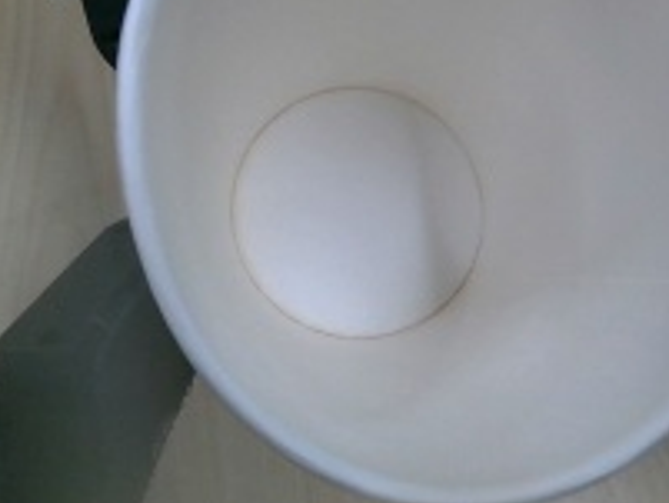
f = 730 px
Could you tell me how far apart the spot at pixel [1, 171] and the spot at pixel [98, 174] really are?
Roughly 0.028 metres

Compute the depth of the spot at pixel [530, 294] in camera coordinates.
Roughly 0.115 metres

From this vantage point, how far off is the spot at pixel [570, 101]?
Roughly 0.106 metres

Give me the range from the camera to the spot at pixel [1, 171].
Roughly 0.215 metres

